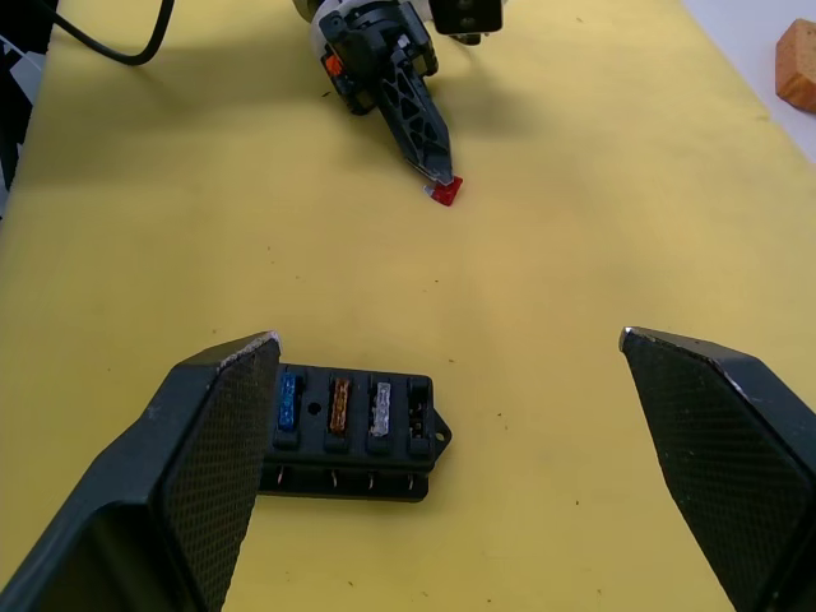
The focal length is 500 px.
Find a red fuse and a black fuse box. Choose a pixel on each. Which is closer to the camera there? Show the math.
Red fuse: pixel (443, 194), depth ≈ 27.1 cm
Black fuse box: pixel (355, 434), depth ≈ 17.9 cm
Comparison: 17.9 < 27.1
Closer to the camera: black fuse box
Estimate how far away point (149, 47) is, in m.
0.290
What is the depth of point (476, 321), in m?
0.232
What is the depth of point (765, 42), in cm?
48.1
